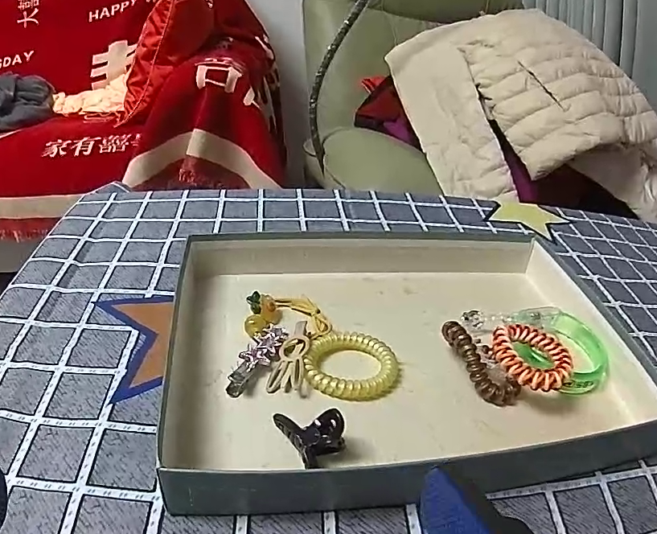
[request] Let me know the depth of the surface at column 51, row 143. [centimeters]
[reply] 98.2 cm.
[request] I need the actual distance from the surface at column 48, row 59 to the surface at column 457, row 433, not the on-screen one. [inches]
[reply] 63.8 in.
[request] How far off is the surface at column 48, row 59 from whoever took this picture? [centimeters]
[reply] 132.0 cm.
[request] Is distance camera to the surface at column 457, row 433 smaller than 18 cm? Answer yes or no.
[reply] No.
